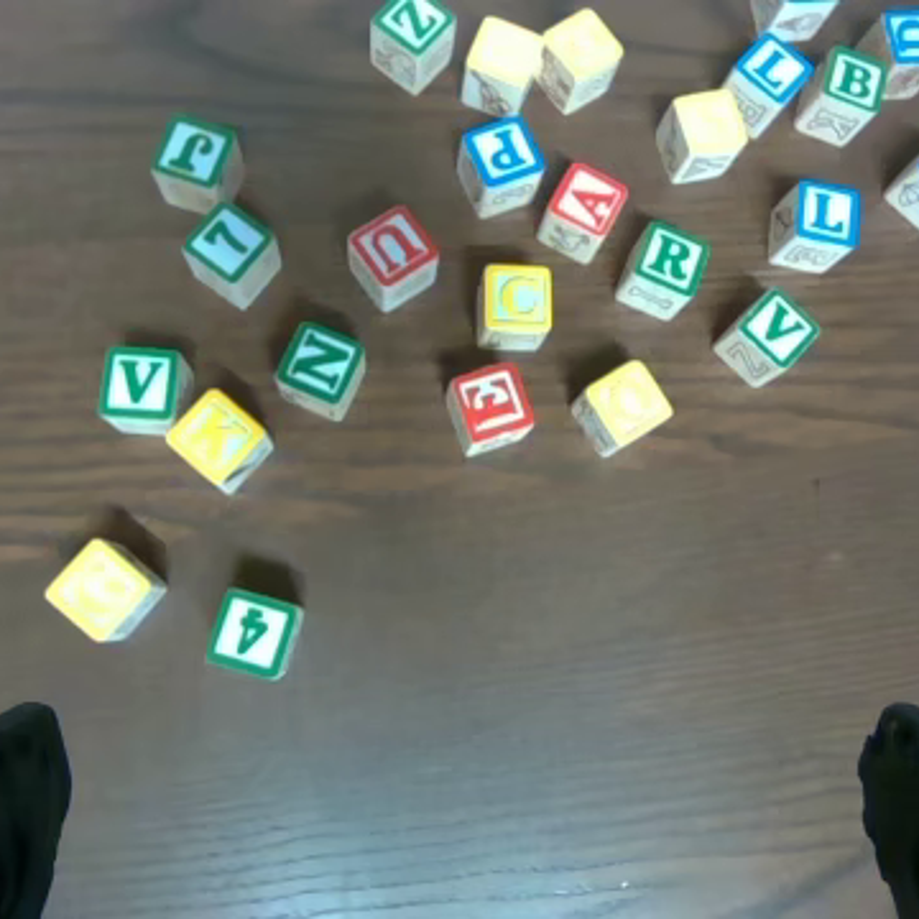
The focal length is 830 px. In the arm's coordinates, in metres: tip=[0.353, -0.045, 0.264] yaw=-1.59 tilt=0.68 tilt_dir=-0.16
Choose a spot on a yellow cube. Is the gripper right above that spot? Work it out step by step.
Yellow cube: pixel (223, 442)
Going straight down, the gripper lands at: (383, 674)
Gap right in the image ≈ -0.069 m
Gap up in the image ≈ 0.093 m
Image right, in the arm's axes = (cos(yaw), sin(yaw)) = (cos(-1.59), sin(-1.59)) = (-0.019, -1.000)
Image up, in the arm's axes = (-sin(yaw), cos(yaw)) = (1.000, -0.019)
Move = gap right × image right + gap up × image up = -0.069 × (-0.019, -1.000) + 0.093 × (1.000, -0.019) = (0.094, 0.067) m
New position = tip + move = (0.353, -0.045) + (0.094, 0.067) = (0.447, 0.022) m
Distance to move = √(0.094² + 0.067²) = 0.115 m
Lined up (within 0.02 m)? 0.115 ≥ 0.02, so no
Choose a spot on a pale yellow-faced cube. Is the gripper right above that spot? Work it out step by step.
Pale yellow-faced cube: pixel (506, 52)
Going straight down, the gripper lands at: (383, 674)
Gap right in the image ≈ 0.049 m
Gap up in the image ≈ 0.284 m
Image right, in the arm's axes = (cos(yaw), sin(yaw)) = (cos(-1.59), sin(-1.59)) = (-0.019, -1.000)
Image up, in the arm's axes = (-sin(yaw), cos(yaw)) = (1.000, -0.019)
Move = gap right × image right + gap up × image up = 0.049 × (-0.019, -1.000) + 0.284 × (1.000, -0.019) = (0.283, -0.054) m
New position = tip + move = (0.353, -0.045) + (0.283, -0.054) = (0.636, -0.099) m
Distance to move = √(0.283² + (-0.054)²) = 0.288 m
Lined up (within 0.02 m)? 0.288 ≥ 0.02, so no
